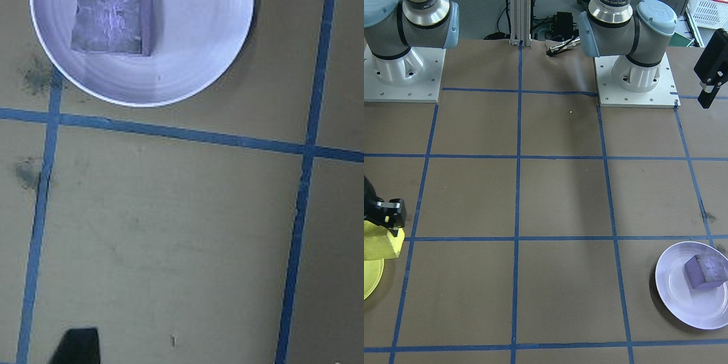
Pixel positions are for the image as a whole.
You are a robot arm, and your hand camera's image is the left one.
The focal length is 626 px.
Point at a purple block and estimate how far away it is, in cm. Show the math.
Location: (114, 17)
Opposite edges: (76, 13), (151, 18)
Size in the image = sqrt((151 - 76)^2 + (18 - 13)^2) = 75 px
Real size ≈ 6.5 cm
Depth = focal length * real size / size in the image = 626 * 6.5 / 75 = 54.3 cm
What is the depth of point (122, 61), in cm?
57.8
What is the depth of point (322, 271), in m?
0.590
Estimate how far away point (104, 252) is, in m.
0.584
